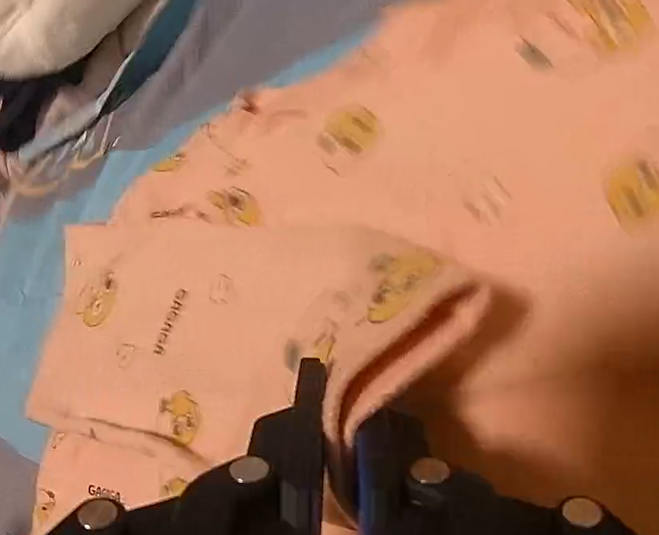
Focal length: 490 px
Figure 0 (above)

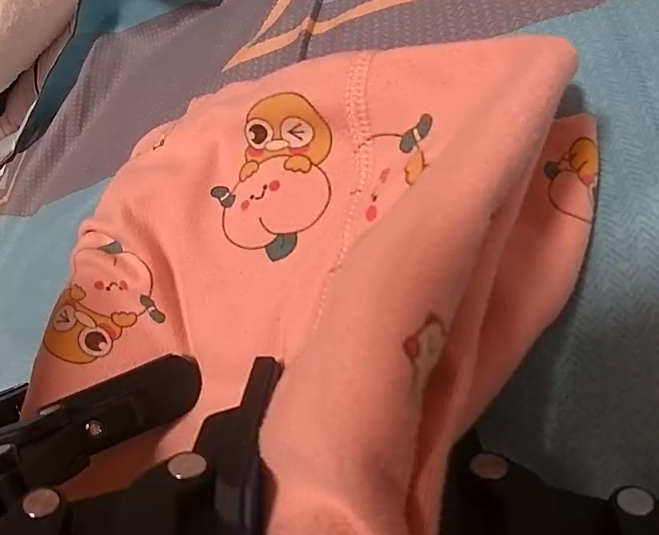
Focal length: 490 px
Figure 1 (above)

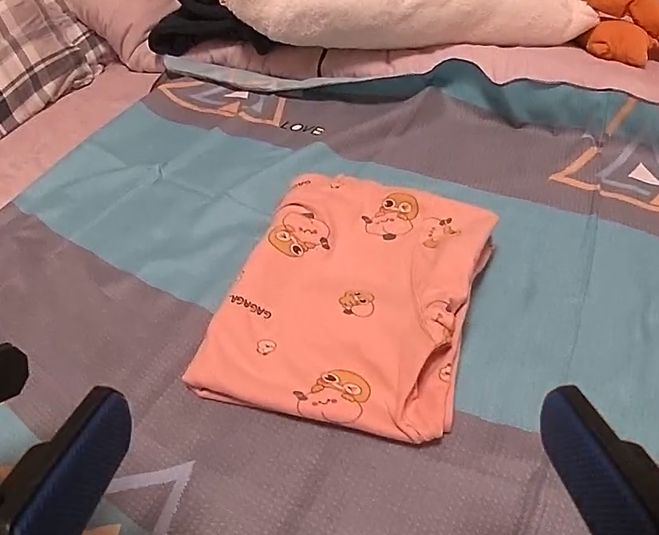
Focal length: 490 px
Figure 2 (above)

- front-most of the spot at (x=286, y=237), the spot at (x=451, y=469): The spot at (x=451, y=469)
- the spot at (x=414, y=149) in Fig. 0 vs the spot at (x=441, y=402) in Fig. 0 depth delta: 0.04 m
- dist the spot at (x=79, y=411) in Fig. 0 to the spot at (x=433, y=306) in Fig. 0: 0.19 m
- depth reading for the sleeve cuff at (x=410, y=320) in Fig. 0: 0.11 m
